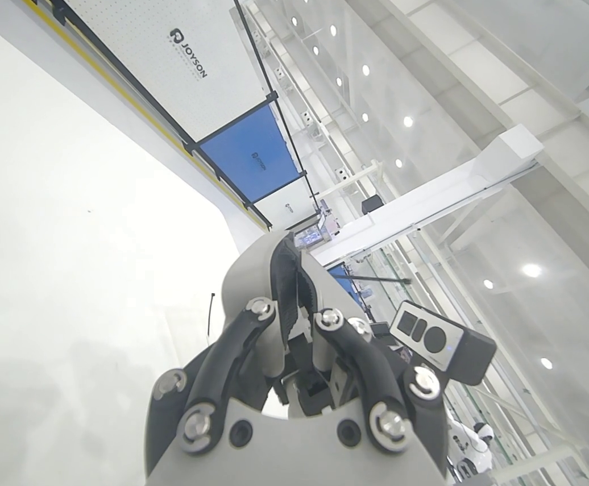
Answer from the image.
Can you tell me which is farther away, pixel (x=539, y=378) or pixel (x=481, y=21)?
pixel (x=539, y=378)
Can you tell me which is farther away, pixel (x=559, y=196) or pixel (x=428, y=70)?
pixel (x=428, y=70)
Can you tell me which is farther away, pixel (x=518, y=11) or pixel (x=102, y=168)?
pixel (x=518, y=11)
